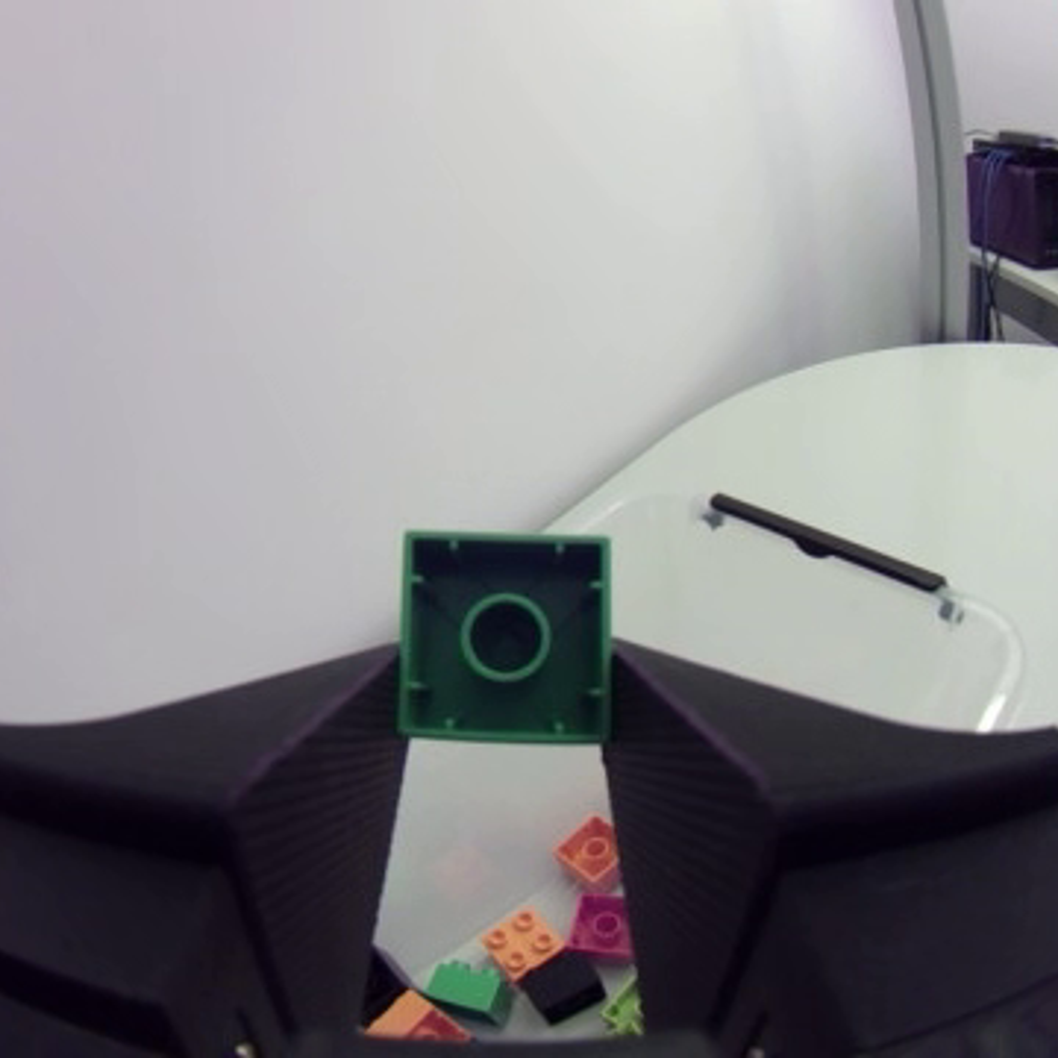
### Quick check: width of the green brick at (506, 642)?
3.2 centimetres.

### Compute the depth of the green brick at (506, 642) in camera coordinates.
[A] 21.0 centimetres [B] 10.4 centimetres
B

